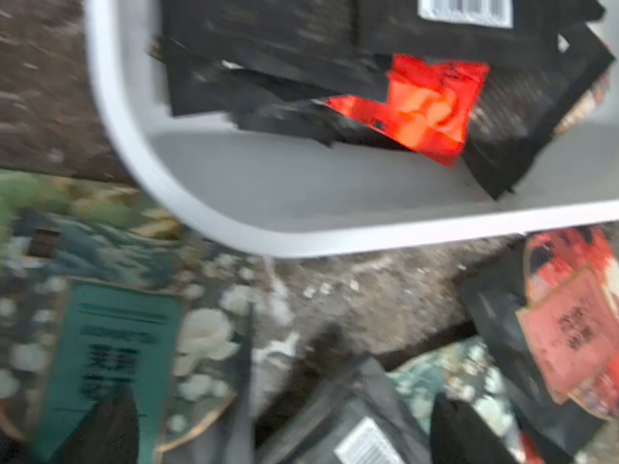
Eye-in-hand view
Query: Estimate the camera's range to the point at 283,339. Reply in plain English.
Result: The z-distance from the camera to the point at 283,339 is 183 millimetres.
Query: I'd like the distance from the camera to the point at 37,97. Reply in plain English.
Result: Relative to the camera, the point at 37,97 sits at a depth of 156 millimetres.
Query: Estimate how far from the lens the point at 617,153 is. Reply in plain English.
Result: Along the camera's viewing axis, the point at 617,153 is 214 millimetres out.
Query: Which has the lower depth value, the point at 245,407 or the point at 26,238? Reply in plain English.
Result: In the comparison between the point at 245,407 and the point at 26,238, the closer to the camera is the point at 26,238.
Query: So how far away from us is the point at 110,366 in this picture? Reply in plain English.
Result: The point at 110,366 is at a depth of 146 millimetres.
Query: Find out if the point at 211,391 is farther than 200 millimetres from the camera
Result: No
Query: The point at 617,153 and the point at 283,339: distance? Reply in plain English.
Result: The distance separating the point at 617,153 and the point at 283,339 is roughly 169 millimetres.
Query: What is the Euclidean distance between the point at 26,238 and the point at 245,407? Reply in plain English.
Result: A string stretched from the point at 26,238 to the point at 245,407 would measure 87 millimetres.
